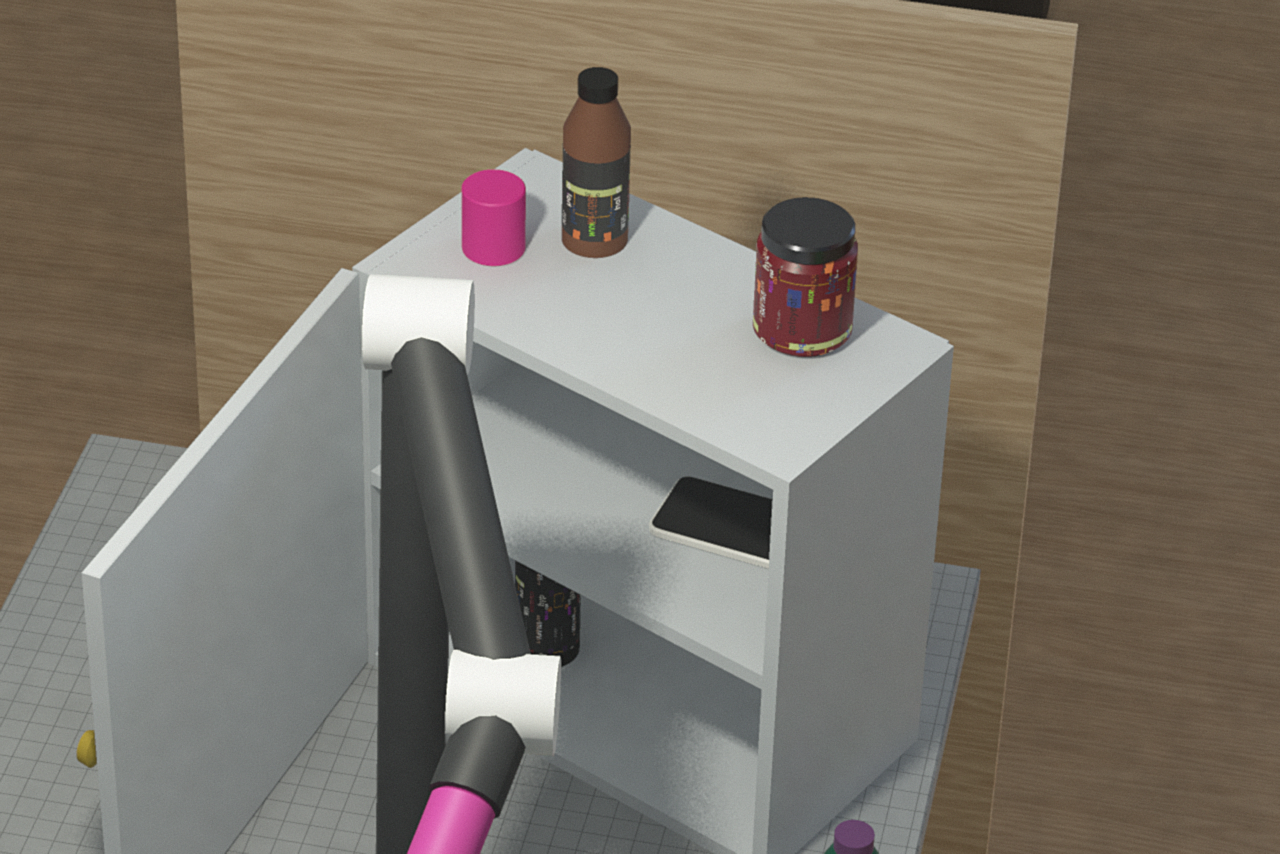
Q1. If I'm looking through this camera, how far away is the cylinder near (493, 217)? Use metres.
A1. 2.94 m.

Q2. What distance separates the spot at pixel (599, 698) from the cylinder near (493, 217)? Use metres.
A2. 0.44 m.

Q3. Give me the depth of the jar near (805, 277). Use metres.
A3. 2.84 m.

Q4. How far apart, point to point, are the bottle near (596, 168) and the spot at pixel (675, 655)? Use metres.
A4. 0.47 m.

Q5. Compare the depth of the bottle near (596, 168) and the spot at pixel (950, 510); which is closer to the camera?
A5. The bottle near (596, 168).

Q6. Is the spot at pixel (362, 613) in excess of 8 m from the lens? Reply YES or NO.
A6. NO.

